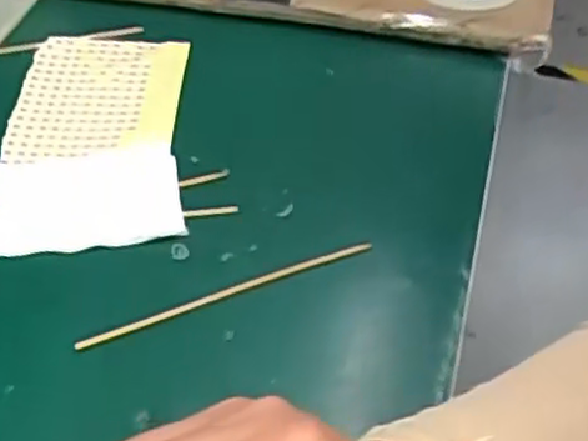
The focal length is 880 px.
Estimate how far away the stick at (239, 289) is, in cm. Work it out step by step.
Edges: (73, 348), (371, 243)
True size: about 14.2 cm
Apparent size = sqrt((371 - 73)^2 + (348 - 243)^2) = 316 px
Distance from the camera = focal length * true size / apparent size = 880 * 14.2 / 316 = 39.5 cm
